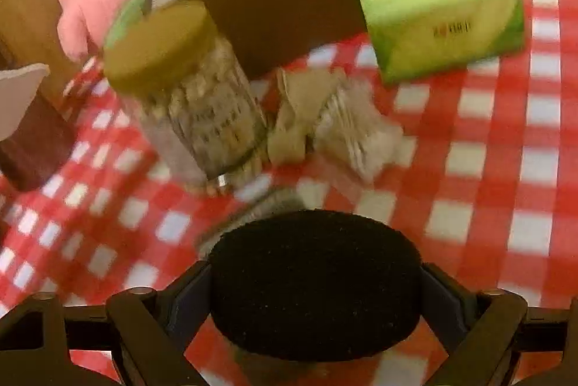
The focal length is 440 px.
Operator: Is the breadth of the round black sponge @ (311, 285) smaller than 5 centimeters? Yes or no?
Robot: no
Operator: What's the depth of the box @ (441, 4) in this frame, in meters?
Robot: around 0.312 meters
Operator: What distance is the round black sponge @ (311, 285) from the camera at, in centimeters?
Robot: around 12.6 centimeters
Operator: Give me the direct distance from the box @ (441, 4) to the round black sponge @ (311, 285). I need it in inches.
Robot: around 10.4 inches
